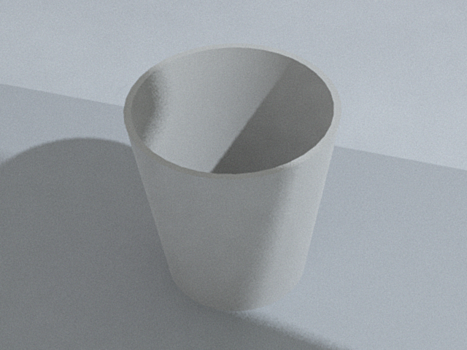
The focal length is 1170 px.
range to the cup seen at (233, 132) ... 52cm
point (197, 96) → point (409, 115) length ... 14cm
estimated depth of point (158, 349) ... 49cm
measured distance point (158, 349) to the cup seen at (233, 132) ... 10cm
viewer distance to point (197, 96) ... 50cm
